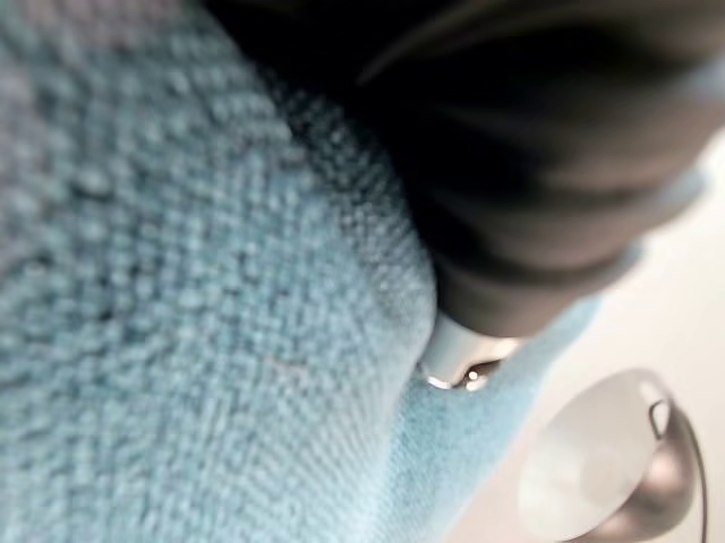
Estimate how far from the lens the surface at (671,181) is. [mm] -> 61
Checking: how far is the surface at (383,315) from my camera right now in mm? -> 70
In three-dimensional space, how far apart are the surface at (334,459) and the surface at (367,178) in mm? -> 59
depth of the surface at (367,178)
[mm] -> 62
